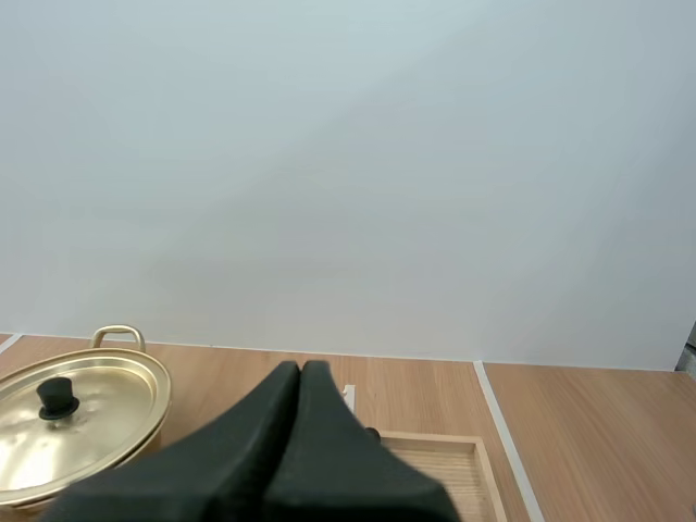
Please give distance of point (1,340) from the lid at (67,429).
0.330 m
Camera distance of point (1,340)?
0.552 m
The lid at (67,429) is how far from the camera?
0.327 m
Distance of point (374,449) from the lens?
0.067 m
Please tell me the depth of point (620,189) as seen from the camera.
0.455 m
